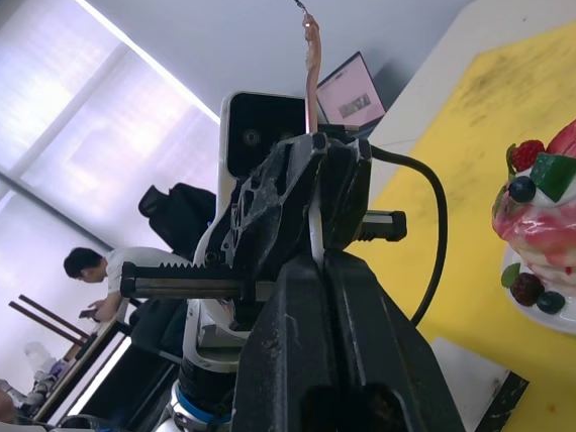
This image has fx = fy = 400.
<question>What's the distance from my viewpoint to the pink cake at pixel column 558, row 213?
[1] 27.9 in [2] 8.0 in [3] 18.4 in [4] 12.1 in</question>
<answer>2</answer>
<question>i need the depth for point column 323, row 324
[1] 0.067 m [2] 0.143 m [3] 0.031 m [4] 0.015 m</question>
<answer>1</answer>
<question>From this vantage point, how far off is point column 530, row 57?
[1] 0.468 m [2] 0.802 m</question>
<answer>1</answer>
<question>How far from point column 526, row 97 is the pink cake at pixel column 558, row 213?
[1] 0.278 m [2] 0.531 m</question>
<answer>1</answer>
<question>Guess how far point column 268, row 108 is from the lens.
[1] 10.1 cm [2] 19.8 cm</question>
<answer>2</answer>
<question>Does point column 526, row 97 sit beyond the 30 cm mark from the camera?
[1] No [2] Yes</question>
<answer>2</answer>
